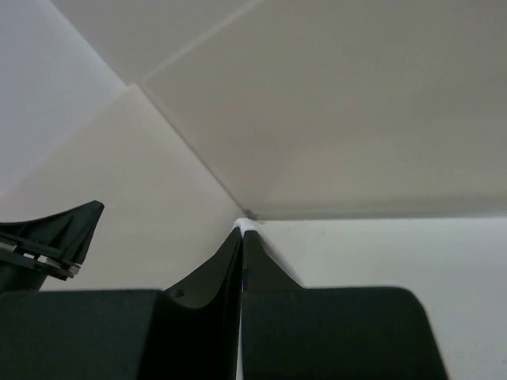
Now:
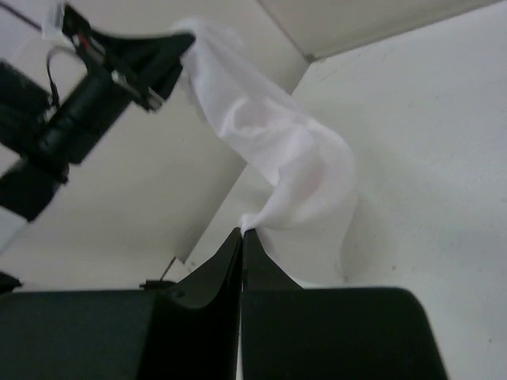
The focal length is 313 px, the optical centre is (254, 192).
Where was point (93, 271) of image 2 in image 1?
out of view
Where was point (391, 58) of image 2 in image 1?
[323, 244]
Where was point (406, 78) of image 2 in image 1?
[338, 268]
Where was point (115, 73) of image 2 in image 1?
moved
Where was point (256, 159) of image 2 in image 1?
out of view
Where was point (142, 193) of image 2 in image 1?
hidden
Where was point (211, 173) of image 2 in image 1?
hidden
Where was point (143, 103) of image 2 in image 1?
moved
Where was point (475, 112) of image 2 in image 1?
hidden
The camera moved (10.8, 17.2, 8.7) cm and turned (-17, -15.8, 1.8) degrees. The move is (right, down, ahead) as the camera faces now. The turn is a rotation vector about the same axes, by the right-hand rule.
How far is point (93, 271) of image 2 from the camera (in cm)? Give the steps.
Same point in image 1: out of view, so can't triangulate
Estimated depth ≈ 76.9 cm
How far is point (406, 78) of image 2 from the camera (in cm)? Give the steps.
Same point in image 1: (338, 268)
Lens distortion: small
Corrected for the turn = (338, 268) rotated by (17, 15.8, -1.8) degrees = (438, 172)
Disparity in y = 172 - 78 = 94 px
Pixels from centre = 172 - 192 = -20 px
Depth = (focal length * move down - pixels from centre * move ahead) / disparity = (313 * 17.2 - (-20) * 8.7) / 94 = (5383.6 - (-174)) / 94 = 5557.6 / 94 = 59.1 cm
